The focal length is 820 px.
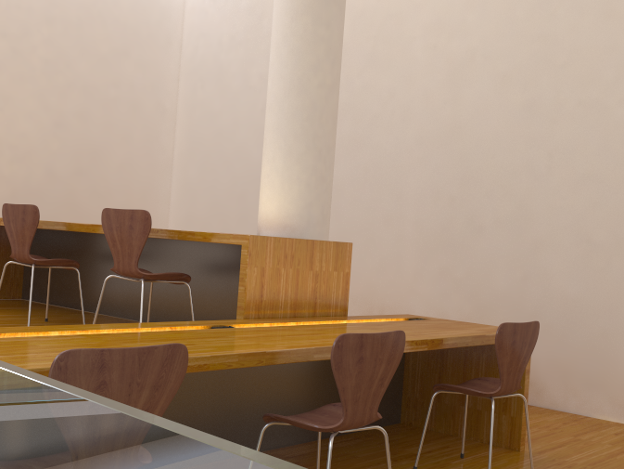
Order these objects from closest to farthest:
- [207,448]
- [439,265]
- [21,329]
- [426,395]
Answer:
[207,448], [21,329], [426,395], [439,265]

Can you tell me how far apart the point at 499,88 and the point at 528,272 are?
130cm

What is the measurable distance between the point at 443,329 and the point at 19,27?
4.66 metres

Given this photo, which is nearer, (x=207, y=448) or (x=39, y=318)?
(x=207, y=448)

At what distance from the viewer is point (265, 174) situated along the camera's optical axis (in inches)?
188

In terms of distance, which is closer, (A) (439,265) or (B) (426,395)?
(B) (426,395)

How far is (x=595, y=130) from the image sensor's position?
5292 mm

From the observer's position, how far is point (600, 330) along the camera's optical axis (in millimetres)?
5205

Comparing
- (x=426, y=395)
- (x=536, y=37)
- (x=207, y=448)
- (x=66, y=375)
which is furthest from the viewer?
(x=536, y=37)

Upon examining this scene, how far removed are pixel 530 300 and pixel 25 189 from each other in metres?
4.15

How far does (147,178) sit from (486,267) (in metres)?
3.53

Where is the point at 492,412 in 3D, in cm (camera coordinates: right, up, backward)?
(75, -74, -343)

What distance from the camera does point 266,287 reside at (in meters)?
3.80

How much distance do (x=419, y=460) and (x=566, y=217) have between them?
2.27 meters

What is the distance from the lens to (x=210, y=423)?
3506 millimetres

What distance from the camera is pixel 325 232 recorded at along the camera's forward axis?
479 cm

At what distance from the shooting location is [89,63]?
7245 millimetres

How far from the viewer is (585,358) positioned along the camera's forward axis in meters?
5.26

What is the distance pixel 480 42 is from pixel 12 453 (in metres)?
5.33

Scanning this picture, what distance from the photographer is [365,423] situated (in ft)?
8.91

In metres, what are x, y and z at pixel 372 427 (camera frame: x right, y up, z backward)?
(0.20, -0.65, -2.77)

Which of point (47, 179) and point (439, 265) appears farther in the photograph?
point (47, 179)

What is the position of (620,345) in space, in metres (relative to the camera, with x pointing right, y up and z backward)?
(1.91, -0.69, -5.11)
